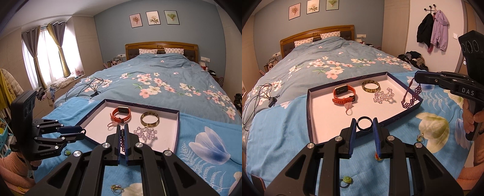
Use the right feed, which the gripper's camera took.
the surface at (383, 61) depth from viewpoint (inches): 31.7
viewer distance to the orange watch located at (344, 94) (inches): 11.2
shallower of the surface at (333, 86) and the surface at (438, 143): surface at (438, 143)
